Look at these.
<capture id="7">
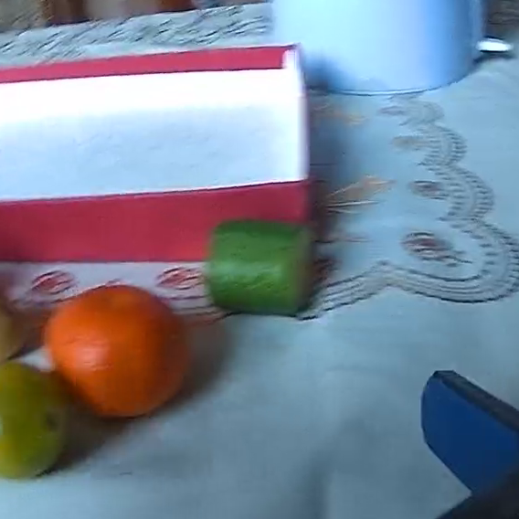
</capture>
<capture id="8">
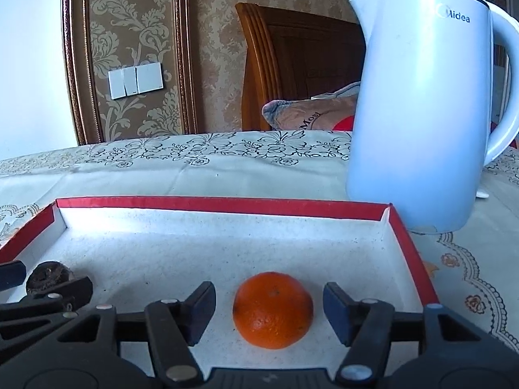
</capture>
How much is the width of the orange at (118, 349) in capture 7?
38 millimeters
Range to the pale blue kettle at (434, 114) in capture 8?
216 millimeters
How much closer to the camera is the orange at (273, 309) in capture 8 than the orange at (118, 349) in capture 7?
46 millimeters
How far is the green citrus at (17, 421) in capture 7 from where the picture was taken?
169 millimeters
